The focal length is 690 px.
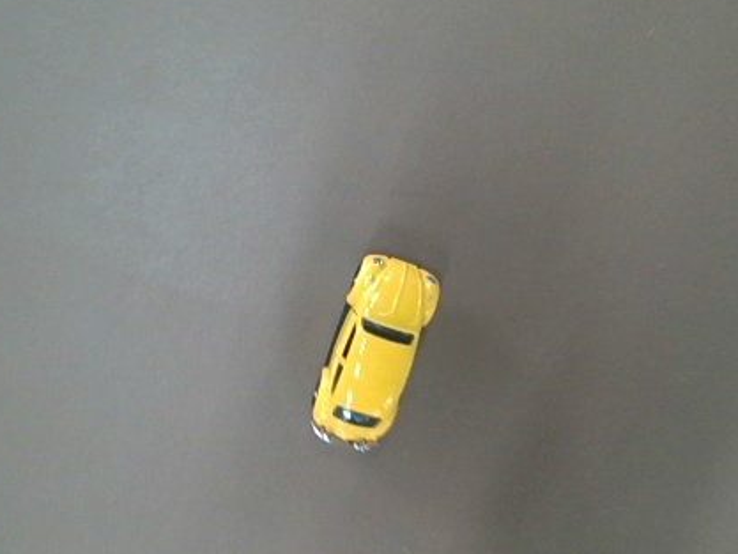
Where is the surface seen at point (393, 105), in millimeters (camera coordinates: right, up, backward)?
(14, 95, -390)

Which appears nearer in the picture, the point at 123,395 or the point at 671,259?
the point at 123,395

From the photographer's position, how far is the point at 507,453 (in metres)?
0.417

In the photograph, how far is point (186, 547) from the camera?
1.310 feet

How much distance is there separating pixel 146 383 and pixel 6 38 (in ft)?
0.641

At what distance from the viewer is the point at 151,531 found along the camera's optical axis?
1.298 feet

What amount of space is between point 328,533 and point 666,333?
243mm

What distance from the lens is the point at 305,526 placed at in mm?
407

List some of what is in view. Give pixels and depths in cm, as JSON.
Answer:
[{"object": "car", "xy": [372, 353], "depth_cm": 36.6}]

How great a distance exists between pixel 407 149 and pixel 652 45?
0.156 metres

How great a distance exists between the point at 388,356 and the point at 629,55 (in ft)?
0.735

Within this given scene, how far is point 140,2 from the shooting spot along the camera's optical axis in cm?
36.9

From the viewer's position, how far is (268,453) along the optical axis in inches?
15.75

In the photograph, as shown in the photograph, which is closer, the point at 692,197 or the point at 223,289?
the point at 223,289

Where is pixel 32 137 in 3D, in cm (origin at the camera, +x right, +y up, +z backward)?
(-17.8, 7.4, -36.9)

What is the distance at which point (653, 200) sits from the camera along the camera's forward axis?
41.3 cm

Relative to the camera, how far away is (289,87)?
382 mm
